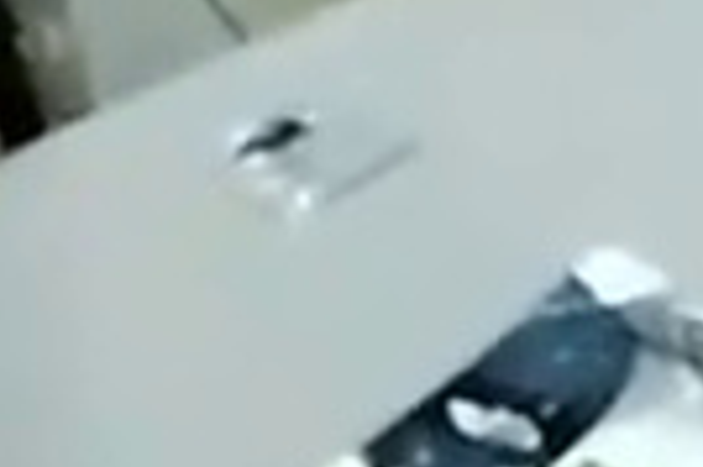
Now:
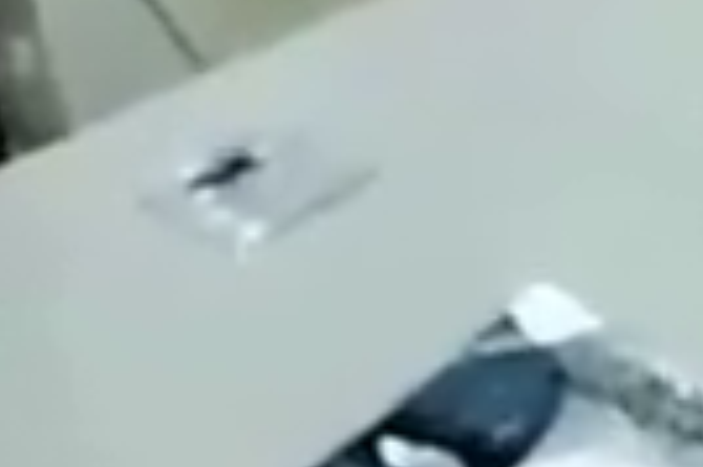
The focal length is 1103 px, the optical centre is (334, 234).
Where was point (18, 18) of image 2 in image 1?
[47, 0]
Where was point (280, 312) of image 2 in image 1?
[338, 278]
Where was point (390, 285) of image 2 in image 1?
[450, 250]
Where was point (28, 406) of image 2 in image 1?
[81, 376]
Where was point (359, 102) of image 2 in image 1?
[408, 69]
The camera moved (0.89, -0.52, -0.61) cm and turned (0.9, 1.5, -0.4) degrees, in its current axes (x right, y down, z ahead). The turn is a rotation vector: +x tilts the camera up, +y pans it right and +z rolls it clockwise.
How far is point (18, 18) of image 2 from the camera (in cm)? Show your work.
In image 1: (47, 0)
Lens distortion: too large to triangulate
Depth by eye ≈ 194.3 cm
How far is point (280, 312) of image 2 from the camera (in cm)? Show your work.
In image 1: (338, 278)
Lens distortion: small
Corrected for the turn = (338, 278) rotated by (-0.9, -1.5, 0.4) degrees = (309, 295)
Shift in x = 309 - 280 = 29 px
Pixels from centre = 309 - 334 = -25 px
Depth = (focal length × move right - pixels from centre × move ahead) / shift = (1103 × 0.89 - (-25) × (-0.61)) / 29 = (981.67 - 15.25) / 29 = 966.42 / 29 = 33.3 cm
